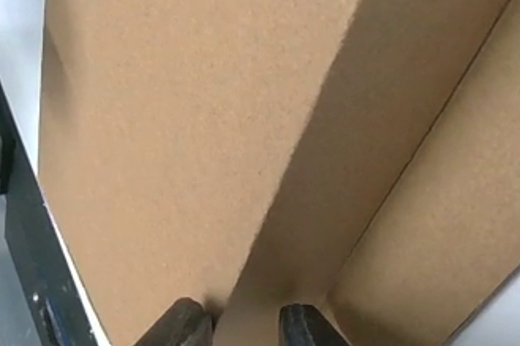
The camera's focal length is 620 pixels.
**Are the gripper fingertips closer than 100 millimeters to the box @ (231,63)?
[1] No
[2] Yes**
2

